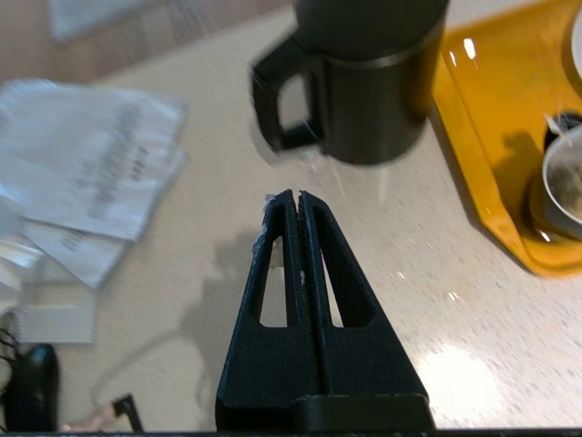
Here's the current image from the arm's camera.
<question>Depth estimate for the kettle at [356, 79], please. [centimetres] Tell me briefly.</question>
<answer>The z-distance from the camera to the kettle at [356, 79] is 31.8 cm.</answer>
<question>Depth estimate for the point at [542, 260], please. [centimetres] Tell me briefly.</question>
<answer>The z-distance from the camera to the point at [542, 260] is 40.7 cm.</answer>
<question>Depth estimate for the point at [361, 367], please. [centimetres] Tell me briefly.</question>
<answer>The z-distance from the camera to the point at [361, 367] is 7.5 cm.</answer>
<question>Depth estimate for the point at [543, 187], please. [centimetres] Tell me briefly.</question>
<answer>The z-distance from the camera to the point at [543, 187] is 33.6 cm.</answer>
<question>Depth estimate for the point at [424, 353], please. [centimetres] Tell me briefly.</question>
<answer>The z-distance from the camera to the point at [424, 353] is 40.3 cm.</answer>
